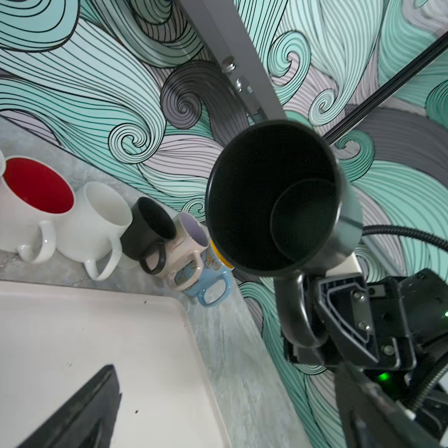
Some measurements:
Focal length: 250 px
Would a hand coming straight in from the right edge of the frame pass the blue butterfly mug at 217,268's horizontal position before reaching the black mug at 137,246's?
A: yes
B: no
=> A
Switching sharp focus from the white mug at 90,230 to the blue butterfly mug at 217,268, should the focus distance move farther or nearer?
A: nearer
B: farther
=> B
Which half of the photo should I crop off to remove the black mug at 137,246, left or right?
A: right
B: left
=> B
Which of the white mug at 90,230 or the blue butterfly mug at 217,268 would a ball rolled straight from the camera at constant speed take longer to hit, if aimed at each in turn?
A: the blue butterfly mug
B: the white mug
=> A
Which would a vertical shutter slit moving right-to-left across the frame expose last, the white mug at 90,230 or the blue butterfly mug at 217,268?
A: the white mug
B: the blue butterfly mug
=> A
